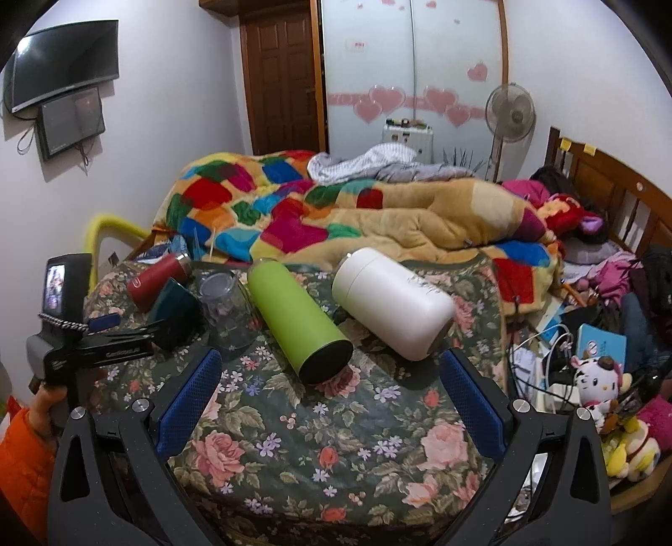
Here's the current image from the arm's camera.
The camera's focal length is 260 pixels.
(1) Let me know the depth of point (x=319, y=104).
(A) 128 inches
(B) 449 inches
(C) 68 inches
(D) 239 inches
Solution: (C)
(2) Let me know the depth of the lime green bottle @ (x=298, y=319).
(A) 6 inches
(B) 18 inches
(C) 10 inches
Solution: (C)
(3) Let me know the depth of point (x=312, y=137).
(A) 432 inches
(B) 47 inches
(C) 206 inches
(D) 98 inches
Solution: (D)
(4) Let me know the depth of the white bottle @ (x=390, y=302).
(A) 10 inches
(B) 5 inches
Solution: (A)
